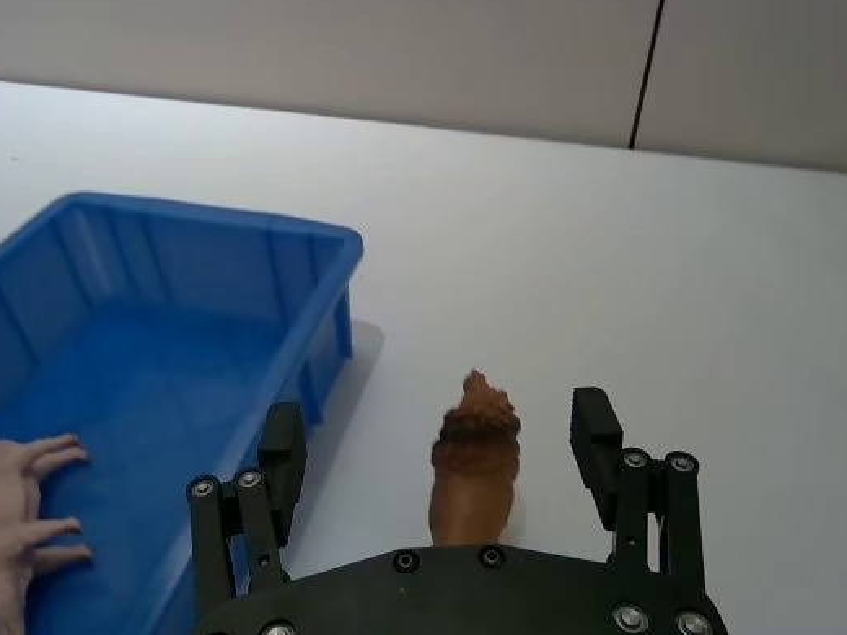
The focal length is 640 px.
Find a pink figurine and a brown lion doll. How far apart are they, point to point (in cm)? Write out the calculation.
Pink figurine: at (0, 533), depth ≈ 24.3 cm
Brown lion doll: at (474, 463), depth ≈ 24.0 cm
Gap across the image ≈ 18.3 cm
Depth gap = 24.3 - 24.0 = 0.3 cm
Total distance = √(gap across the image² + depth gap²) = √(18.3² + 0.3²) = 18.3 cm
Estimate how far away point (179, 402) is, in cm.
32.7
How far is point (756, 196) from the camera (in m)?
0.48
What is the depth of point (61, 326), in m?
0.35
